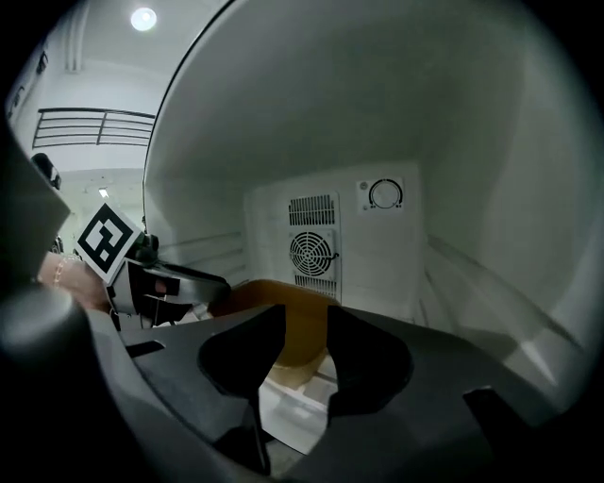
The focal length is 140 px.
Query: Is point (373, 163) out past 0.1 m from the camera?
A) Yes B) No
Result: A
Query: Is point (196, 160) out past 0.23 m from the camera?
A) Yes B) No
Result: B
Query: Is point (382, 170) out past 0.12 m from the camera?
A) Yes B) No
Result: A
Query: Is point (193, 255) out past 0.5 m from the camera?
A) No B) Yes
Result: A
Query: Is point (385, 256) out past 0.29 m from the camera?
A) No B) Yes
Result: A
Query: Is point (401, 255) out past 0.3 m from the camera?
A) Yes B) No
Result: B
